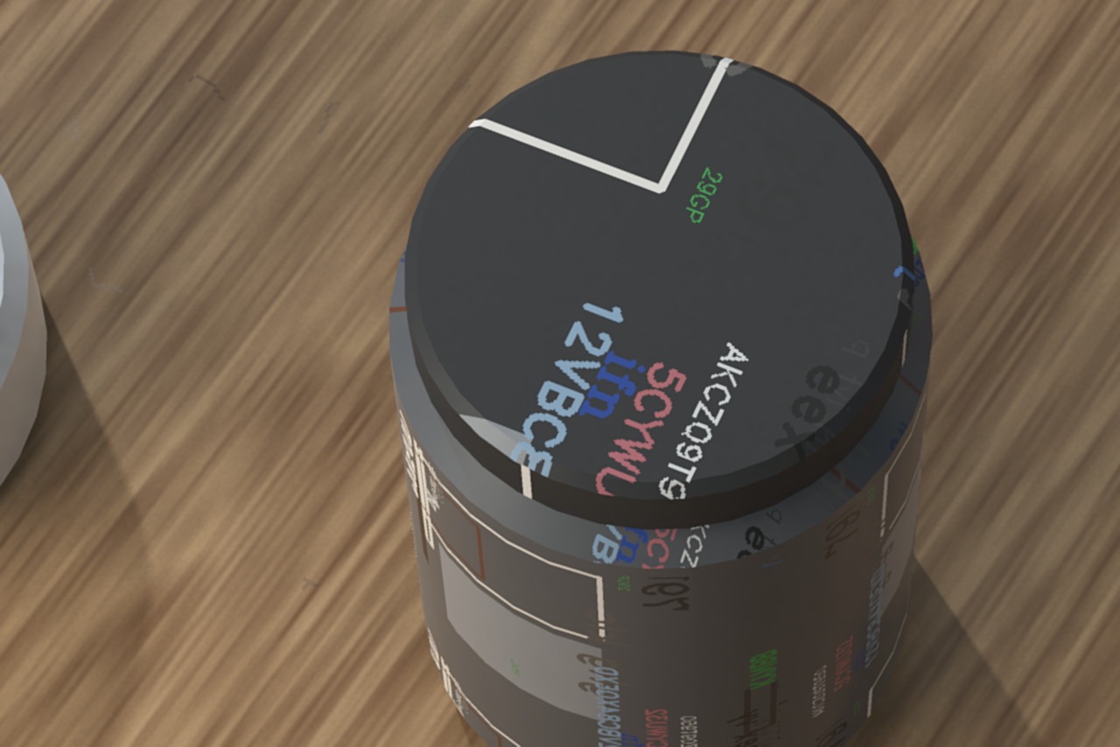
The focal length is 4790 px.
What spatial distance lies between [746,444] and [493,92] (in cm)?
19.8

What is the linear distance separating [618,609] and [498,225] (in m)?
0.065

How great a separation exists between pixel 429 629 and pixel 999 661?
10.4cm

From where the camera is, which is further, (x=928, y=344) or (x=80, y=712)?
(x=80, y=712)

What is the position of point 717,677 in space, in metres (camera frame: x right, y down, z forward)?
(0.026, 0.051, 0.801)

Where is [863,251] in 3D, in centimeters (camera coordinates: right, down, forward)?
(4.8, -1.9, 76.3)

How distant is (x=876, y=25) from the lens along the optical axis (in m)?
0.934

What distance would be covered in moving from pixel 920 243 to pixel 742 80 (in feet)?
0.464

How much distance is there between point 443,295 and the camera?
761mm

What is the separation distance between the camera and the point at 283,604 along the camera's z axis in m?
0.881

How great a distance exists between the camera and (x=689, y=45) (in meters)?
0.933

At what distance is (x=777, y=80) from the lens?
2.553ft

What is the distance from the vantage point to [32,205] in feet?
3.022

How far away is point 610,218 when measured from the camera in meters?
0.767

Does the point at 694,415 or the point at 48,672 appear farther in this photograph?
the point at 48,672

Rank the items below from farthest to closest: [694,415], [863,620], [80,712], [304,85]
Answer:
[304,85]
[80,712]
[863,620]
[694,415]

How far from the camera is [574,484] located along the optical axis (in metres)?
0.747
